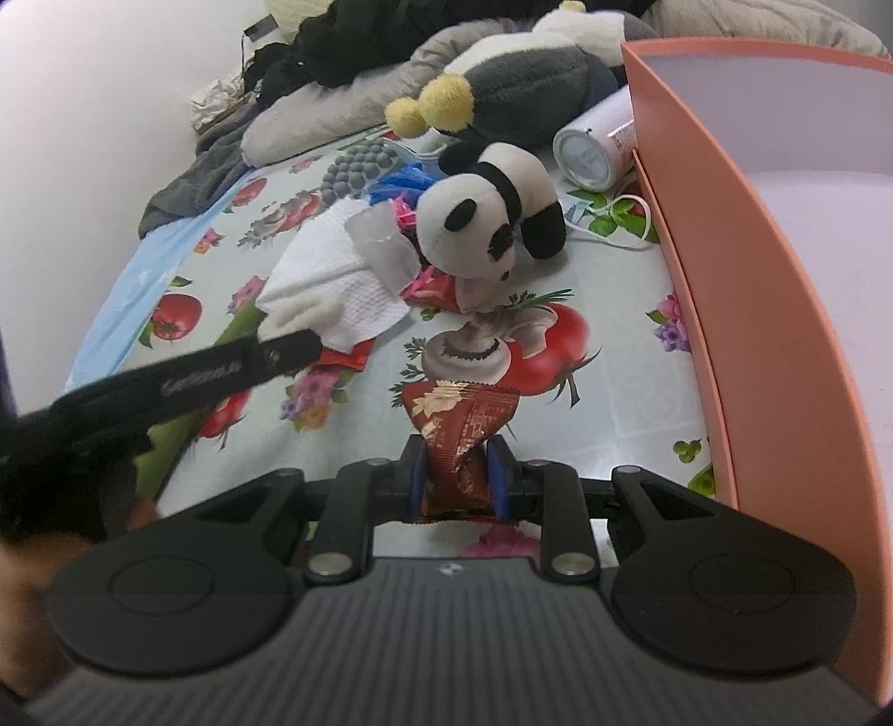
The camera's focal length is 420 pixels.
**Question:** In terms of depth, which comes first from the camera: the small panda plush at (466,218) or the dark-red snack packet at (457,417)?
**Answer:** The dark-red snack packet

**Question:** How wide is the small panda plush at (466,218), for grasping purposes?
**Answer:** 61 millimeters

